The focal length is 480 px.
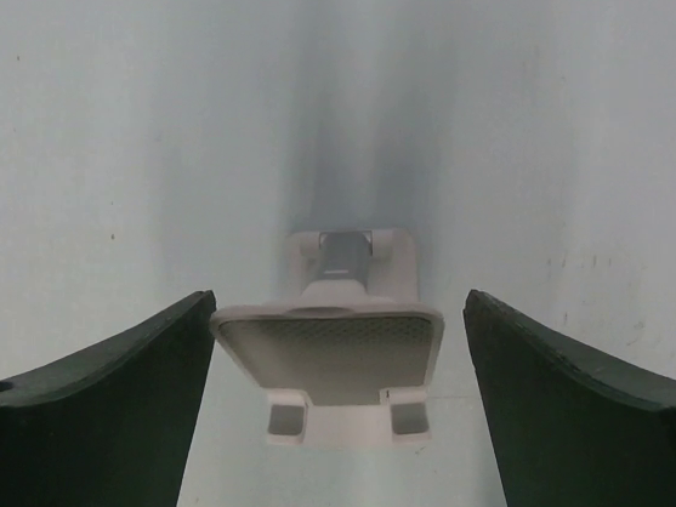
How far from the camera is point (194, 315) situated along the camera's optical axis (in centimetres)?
13.0

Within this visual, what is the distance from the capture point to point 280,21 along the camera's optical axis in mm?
242

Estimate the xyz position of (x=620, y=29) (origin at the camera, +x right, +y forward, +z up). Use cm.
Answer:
(13.8, 22.7, 10.9)

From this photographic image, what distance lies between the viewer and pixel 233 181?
0.247 meters

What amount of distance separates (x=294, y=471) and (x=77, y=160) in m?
0.202

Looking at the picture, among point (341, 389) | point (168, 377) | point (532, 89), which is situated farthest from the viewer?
point (532, 89)

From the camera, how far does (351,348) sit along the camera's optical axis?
0.138 metres

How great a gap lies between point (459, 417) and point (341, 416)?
0.196 feet

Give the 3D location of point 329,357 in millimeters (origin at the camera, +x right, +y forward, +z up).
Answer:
(-3, 144, -31)

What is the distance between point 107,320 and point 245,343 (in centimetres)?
15.5

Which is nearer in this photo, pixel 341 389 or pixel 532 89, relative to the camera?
pixel 341 389

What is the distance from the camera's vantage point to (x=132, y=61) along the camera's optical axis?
250mm

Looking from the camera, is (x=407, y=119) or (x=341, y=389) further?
(x=407, y=119)

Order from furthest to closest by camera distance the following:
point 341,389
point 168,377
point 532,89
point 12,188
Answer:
point 12,188 → point 532,89 → point 341,389 → point 168,377

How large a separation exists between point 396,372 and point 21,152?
0.237 m

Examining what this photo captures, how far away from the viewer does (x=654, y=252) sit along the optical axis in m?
0.229

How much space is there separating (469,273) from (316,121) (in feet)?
0.357

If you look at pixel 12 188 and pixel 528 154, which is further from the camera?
pixel 12 188

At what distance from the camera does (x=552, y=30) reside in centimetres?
23.0

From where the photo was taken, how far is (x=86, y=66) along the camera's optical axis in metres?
0.252

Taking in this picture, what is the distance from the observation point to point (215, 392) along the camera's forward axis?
251 mm

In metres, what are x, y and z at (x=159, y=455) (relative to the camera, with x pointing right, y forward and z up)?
(-0.040, 0.106, -0.045)

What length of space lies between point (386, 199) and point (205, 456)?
166 millimetres
